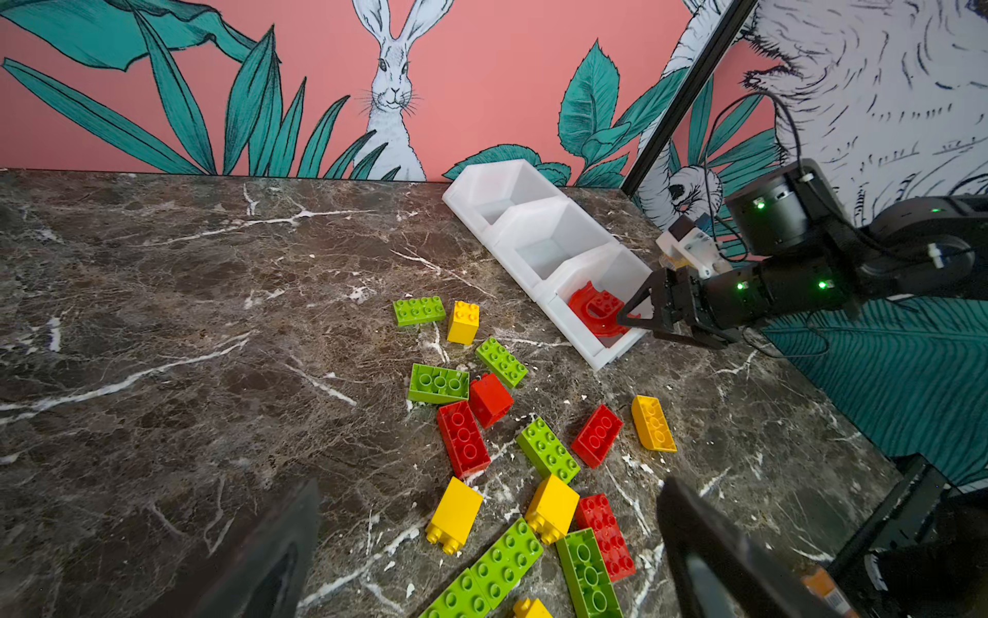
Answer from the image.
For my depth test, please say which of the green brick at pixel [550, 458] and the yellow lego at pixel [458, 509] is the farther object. The green brick.
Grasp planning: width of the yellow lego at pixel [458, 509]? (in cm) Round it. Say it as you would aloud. Three centimetres.
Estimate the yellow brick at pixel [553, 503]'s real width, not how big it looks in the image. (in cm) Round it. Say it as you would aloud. Four centimetres.
